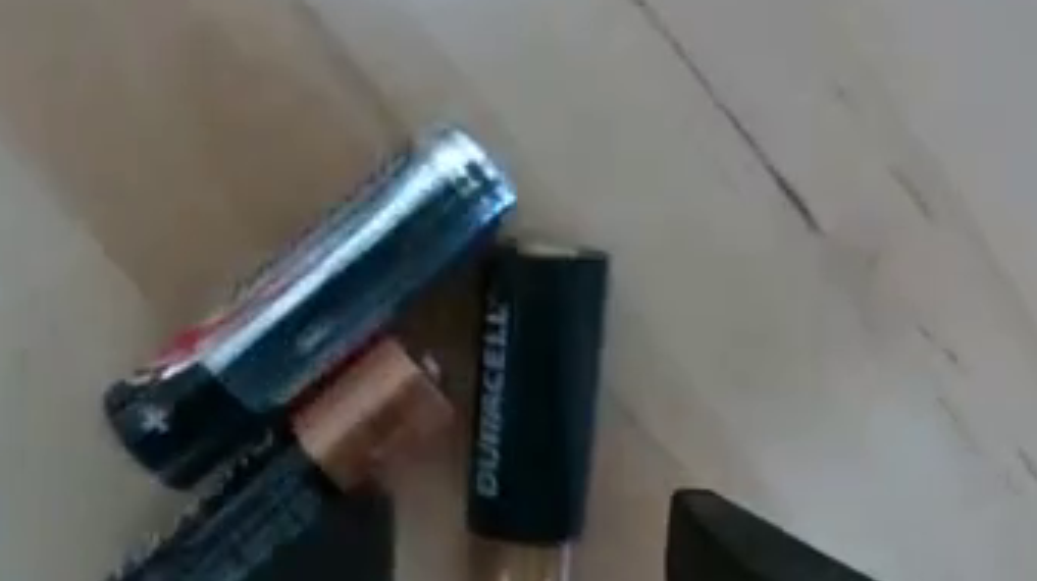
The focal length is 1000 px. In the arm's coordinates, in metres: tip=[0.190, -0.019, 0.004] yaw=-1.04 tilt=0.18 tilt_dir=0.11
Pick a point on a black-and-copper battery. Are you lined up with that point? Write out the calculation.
Black-and-copper battery: pixel (546, 279)
Going straight down, the gripper lands at: (524, 535)
Offset right in the image ≈ 0.002 m
Offset up in the image ≈ 0.029 m
Image right, in the arm's axes = (cos(yaw), sin(yaw)) = (cos(-1.04), sin(-1.04)) = (0.506, -0.862)
Image up, in the arm's axes = (-sin(yaw), cos(yaw)) = (0.862, 0.506)
Move = offset right × image right + offset up × image up = 0.002 × (0.506, -0.862) + 0.029 × (0.862, 0.506) = (0.026, 0.013) m
Target = tip + move = (0.190, -0.019) + (0.026, 0.013) = (0.216, -0.006) m
Distance to move = √(0.026² + 0.013²) = 0.029 m
Lined up (within 0.02 m)? 0.029 ≥ 0.02, so no
